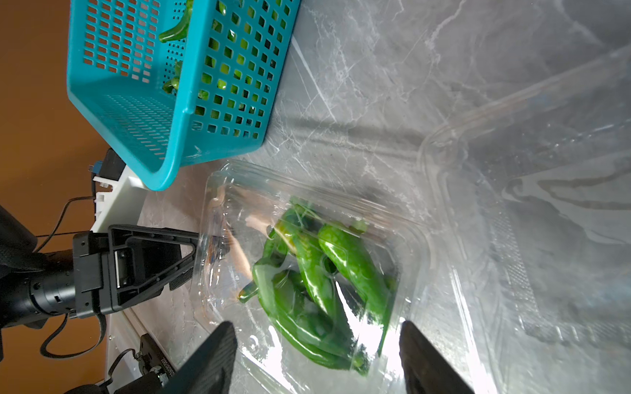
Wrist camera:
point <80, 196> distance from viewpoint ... 49.4 cm
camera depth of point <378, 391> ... 18.4 cm
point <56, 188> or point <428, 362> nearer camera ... point <428, 362>
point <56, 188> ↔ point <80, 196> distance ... 3.7 cm
